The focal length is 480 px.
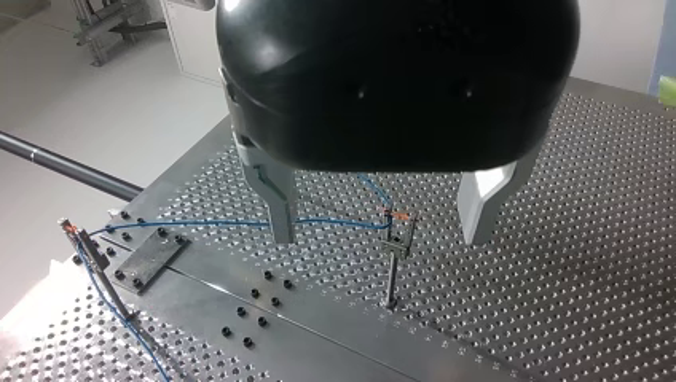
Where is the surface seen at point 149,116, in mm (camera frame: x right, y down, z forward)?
(-807, -355, 2037)

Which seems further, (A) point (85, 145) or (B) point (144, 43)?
(B) point (144, 43)

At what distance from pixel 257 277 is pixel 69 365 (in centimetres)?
23.1

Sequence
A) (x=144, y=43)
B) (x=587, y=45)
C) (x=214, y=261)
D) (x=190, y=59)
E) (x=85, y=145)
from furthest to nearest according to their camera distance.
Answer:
(x=144, y=43), (x=190, y=59), (x=85, y=145), (x=587, y=45), (x=214, y=261)

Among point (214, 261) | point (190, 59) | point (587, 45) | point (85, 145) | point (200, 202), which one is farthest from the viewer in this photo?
point (190, 59)

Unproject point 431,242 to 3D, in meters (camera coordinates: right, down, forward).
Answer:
(0.124, 0.057, 0.675)

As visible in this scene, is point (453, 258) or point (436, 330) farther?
point (453, 258)

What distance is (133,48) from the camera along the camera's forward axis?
2.42 meters

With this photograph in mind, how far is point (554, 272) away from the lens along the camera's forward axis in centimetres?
63.9

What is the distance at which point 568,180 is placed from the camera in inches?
30.08

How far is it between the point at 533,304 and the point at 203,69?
190.5cm

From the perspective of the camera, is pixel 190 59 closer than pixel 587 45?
No

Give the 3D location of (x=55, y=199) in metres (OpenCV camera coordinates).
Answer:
(-1.018, -0.007, 1.729)

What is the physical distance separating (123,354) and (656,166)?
0.82m

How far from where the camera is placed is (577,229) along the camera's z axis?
691 millimetres

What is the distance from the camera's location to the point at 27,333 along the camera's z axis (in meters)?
0.58

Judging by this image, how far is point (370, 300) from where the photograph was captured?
23.98 inches

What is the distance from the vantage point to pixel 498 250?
2.181 ft

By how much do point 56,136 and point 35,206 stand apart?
1.238 feet

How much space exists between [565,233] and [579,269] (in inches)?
2.51

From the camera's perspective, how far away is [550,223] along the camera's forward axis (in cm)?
69.9

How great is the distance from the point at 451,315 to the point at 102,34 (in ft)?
7.61

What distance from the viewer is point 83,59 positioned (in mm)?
2350
